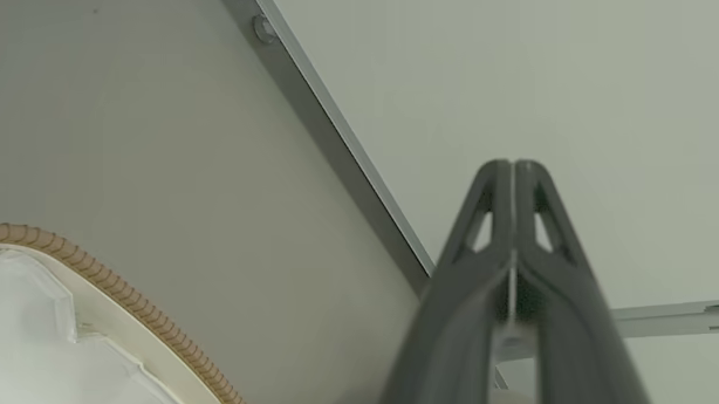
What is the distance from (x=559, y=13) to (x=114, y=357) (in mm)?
486

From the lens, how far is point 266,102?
0.766 m

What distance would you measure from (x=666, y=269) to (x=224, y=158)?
1.969ft

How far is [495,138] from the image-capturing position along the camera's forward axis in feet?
2.267

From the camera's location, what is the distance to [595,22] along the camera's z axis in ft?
1.777

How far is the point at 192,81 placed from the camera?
2.215 feet

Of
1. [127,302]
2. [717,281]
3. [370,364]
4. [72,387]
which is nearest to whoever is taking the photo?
[127,302]

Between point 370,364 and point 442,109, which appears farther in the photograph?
point 370,364

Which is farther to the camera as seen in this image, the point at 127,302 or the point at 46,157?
the point at 46,157

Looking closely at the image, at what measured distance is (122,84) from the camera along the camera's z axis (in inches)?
23.77

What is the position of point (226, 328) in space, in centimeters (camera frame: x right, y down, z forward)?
(-13.6, 13.3, 67.0)

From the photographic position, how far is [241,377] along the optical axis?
67.6cm

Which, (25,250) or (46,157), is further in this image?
(46,157)

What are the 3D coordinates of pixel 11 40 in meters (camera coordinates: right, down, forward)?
(-0.283, -0.135, 0.526)

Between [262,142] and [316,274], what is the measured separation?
18.8 cm

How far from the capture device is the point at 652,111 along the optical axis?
1.930 ft

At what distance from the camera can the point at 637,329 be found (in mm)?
862

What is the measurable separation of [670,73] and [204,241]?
52.9 cm

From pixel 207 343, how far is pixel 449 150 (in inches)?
13.65

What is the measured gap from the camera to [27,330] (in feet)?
1.374

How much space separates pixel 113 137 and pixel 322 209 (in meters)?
0.306

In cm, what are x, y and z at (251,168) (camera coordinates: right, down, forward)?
(-12.4, -4.3, 72.8)

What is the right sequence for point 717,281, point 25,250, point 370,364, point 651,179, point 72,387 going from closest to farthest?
1. point 25,250
2. point 72,387
3. point 651,179
4. point 717,281
5. point 370,364
